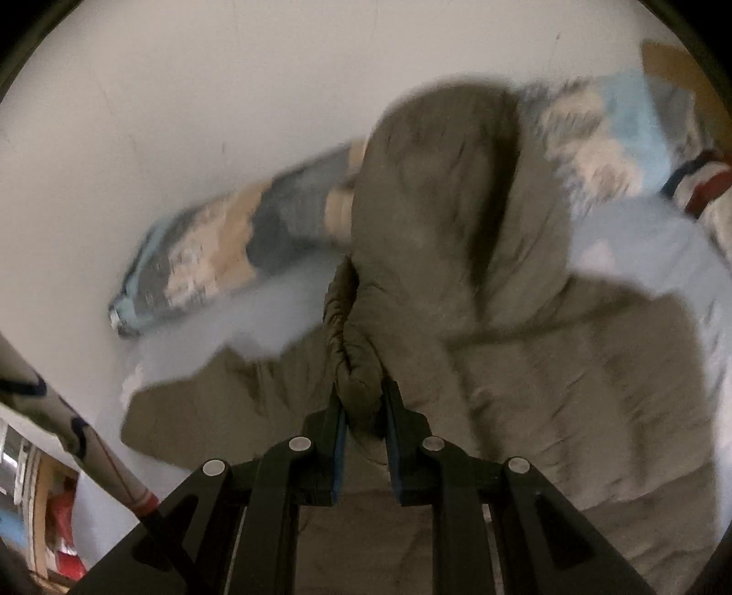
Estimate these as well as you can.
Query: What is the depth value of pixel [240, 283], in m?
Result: Approximately 0.564 meters
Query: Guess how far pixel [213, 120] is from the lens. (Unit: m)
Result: Approximately 0.686 meters
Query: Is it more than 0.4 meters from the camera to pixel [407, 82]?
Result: Yes
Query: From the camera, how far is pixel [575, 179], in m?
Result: Approximately 0.302 meters
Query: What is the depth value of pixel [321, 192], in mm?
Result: Approximately 444 millimeters
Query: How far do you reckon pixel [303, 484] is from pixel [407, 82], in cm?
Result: Approximately 89.2 centimeters
